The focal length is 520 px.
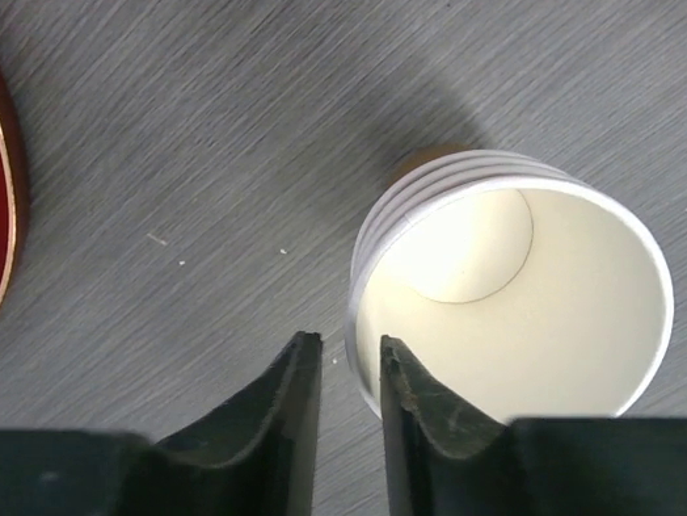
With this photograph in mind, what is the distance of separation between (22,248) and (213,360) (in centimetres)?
11.6

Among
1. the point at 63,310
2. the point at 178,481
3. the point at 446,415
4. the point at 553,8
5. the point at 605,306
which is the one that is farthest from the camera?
the point at 63,310

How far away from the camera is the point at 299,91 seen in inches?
9.63

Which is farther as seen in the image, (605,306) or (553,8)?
(553,8)

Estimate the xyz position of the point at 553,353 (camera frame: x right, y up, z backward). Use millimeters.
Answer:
(74, -34, -177)

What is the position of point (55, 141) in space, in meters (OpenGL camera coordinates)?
(-0.142, 0.058, -0.260)

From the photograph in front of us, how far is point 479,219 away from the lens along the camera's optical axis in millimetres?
235

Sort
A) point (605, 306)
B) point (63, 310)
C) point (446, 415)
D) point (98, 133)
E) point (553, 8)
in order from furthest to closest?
point (63, 310) > point (98, 133) > point (553, 8) > point (605, 306) > point (446, 415)

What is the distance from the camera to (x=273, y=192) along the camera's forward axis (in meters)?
0.264

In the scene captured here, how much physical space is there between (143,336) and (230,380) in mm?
56

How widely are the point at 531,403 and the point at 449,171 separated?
0.079 meters

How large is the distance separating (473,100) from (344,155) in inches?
2.62

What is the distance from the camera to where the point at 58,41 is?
0.242 m

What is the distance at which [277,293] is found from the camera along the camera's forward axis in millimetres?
285

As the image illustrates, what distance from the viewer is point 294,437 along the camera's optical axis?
0.083 meters

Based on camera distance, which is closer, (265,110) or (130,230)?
(265,110)

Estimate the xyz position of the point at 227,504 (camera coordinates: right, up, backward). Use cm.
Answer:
(-1.1, -2.4, -5.0)

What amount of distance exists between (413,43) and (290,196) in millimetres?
93

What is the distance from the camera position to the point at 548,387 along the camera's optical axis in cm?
16.5

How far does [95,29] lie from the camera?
0.239 metres

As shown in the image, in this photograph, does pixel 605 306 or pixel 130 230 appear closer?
pixel 605 306

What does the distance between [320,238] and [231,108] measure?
0.077m

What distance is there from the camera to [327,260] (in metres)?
0.276
